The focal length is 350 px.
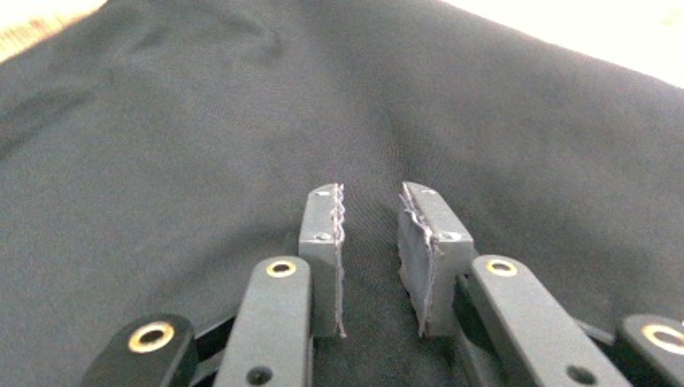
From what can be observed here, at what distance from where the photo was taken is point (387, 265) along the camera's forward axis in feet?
0.346

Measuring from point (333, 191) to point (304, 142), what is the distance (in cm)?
5.3

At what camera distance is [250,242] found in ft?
0.401

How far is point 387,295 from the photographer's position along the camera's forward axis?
0.322ft

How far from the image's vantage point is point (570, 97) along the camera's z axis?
0.437 ft

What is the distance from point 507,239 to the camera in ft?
0.362

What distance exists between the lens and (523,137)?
0.128 m

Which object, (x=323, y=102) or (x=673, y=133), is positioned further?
(x=323, y=102)

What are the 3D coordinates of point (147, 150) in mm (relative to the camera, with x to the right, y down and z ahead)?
(-87, -19, 156)

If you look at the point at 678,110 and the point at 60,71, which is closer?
the point at 678,110

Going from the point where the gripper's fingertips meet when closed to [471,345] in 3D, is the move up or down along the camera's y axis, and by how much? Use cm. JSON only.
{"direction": "down", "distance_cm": 2.3}

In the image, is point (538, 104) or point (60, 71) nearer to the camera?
point (538, 104)

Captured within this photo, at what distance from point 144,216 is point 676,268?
0.172 m

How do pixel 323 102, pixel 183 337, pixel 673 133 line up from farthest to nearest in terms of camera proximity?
pixel 323 102 → pixel 673 133 → pixel 183 337

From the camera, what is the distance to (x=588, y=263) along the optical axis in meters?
0.099

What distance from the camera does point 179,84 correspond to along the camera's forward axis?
6.73 inches

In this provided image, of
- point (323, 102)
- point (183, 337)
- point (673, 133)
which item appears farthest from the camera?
point (323, 102)

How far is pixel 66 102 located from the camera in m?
0.177

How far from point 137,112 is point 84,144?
28 mm

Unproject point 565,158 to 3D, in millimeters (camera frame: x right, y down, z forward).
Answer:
(77, -12, 119)

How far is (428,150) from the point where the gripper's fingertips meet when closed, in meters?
0.040

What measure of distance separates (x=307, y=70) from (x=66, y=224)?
121 mm

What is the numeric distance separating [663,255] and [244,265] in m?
0.123

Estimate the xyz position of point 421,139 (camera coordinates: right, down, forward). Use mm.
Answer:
(31, -21, 137)

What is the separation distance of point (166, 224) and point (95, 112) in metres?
0.086

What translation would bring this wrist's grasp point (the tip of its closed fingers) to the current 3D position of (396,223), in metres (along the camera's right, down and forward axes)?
(0.009, 0.003, 0.004)

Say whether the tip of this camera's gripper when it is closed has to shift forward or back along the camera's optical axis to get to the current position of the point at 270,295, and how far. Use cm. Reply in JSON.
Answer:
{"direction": "back", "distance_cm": 4.9}
